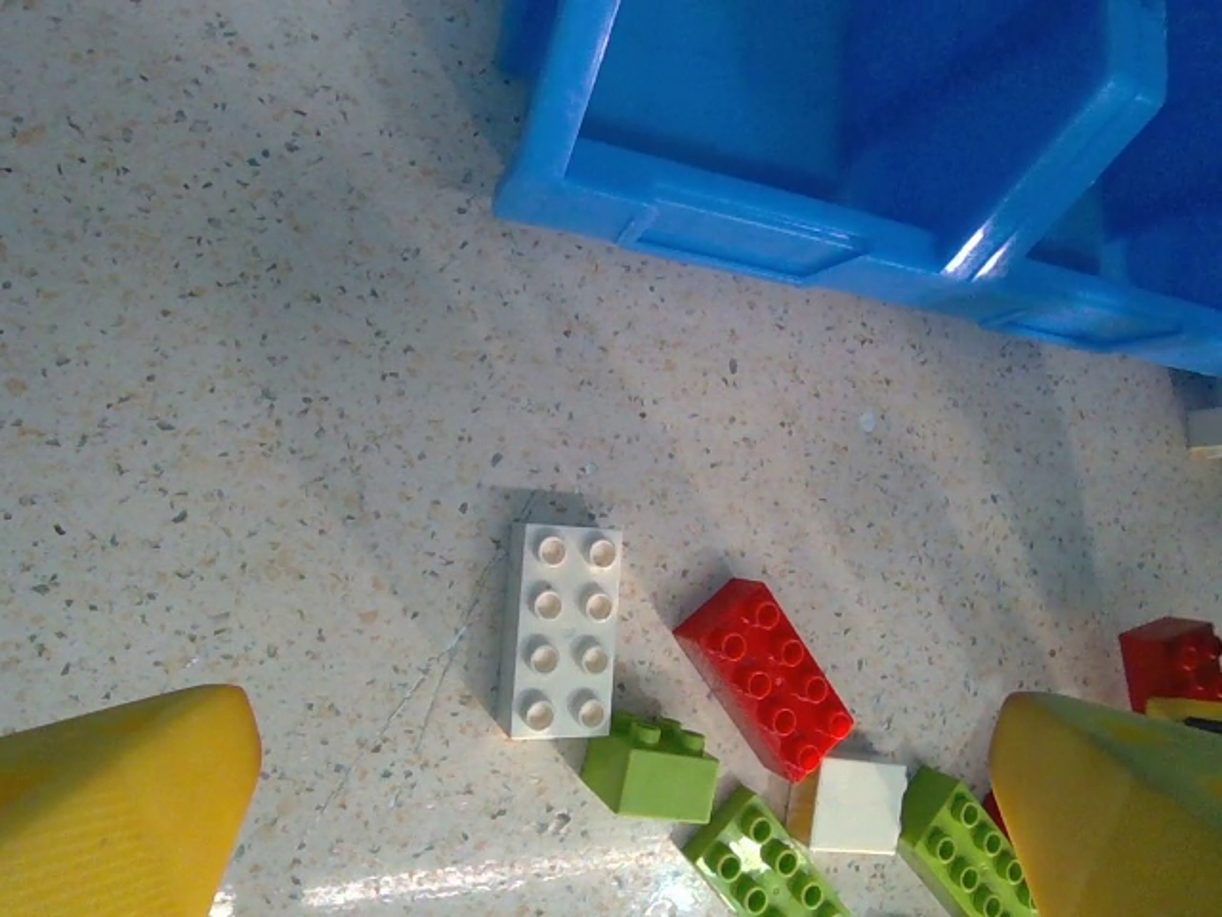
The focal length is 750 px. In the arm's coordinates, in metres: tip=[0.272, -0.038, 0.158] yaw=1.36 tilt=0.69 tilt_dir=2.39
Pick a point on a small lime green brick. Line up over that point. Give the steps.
Small lime green brick: at (652, 768)
Spot straight below the gripper: (436, 615)
Offset right in the image ≈ 0.058 m
Offset up in the image ≈ -0.044 m
Image right, in the arm's axes = (cos(yaw), sin(yaw)) = (cos(1.36), sin(1.36)) = (0.209, 0.978)
Image up, in the arm's axes = (-sin(yaw), cos(yaw)) = (-0.978, 0.209)
Move = offset right * image right + offset up * image up = 0.058 * (0.209, 0.978) + (-0.044) * (-0.978, 0.209) = (0.055, 0.048) m
Goal = tip + move = (0.272, -0.038) + (0.055, 0.048) = (0.327, 0.010) m
Length of the move = sqrt(0.055^2 + 0.048^2) = 0.073 m
Already lined up (within 0.02 m)? 0.073 >= 0.02, so no
